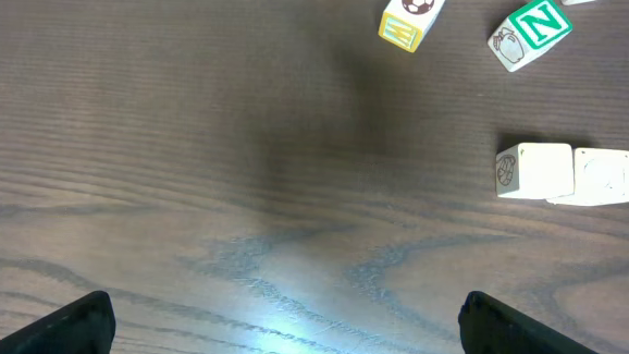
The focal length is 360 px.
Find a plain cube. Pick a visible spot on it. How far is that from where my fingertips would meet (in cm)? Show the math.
Where the fingertips would meet: pixel (279, 313), depth ≈ 9.5 cm
Plain cube: pixel (535, 165), depth ≈ 20.7 cm
Forward = object depth − fingertip depth = 20.7 − 9.5 = 11.2 cm
Right of the fingertips ≈ 15.1 cm
Down from the fingertips ≈ -4.7 cm
Straight-line distance = √(forward² + right² + down²) = √(11.2² + 15.1² + (-4.7)²) = 19.4 cm
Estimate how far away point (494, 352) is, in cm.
7.7
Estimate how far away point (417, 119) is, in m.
0.250
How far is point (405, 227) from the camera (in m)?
0.241
